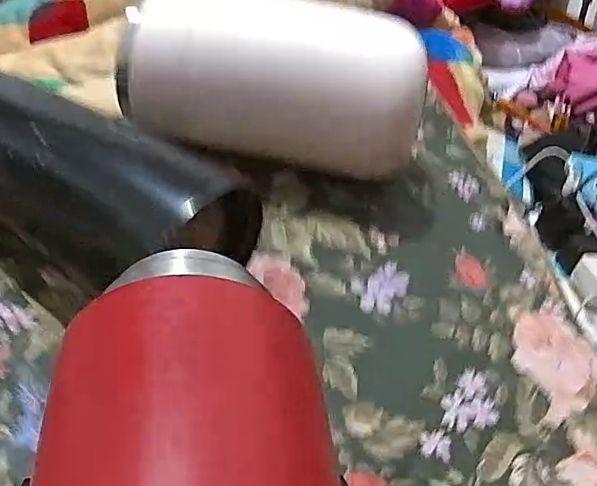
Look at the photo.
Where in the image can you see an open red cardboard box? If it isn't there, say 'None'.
None

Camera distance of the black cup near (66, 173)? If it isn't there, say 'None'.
15.7 cm.

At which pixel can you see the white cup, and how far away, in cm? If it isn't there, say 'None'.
(270, 76), 21.6 cm

